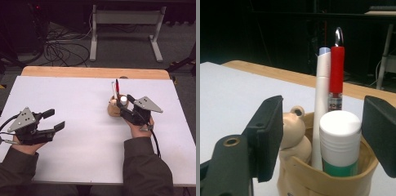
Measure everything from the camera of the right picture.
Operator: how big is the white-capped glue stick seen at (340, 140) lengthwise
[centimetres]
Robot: approximately 3.8 centimetres
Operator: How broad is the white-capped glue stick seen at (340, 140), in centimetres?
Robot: approximately 2.1 centimetres
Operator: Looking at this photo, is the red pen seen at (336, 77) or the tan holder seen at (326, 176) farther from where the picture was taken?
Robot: the red pen
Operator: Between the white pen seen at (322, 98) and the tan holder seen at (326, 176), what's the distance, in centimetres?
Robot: approximately 6.6 centimetres
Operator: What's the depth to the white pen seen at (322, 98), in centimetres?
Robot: approximately 15.5 centimetres
